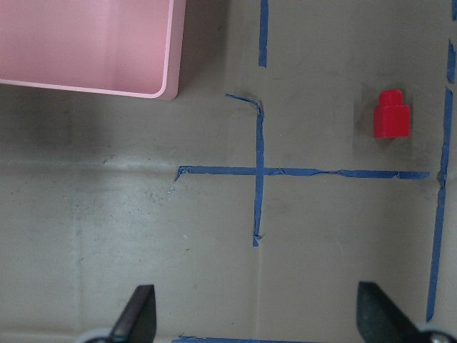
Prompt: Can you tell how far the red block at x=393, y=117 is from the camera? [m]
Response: About 0.395 m.

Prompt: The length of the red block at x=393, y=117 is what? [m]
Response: About 0.058 m.

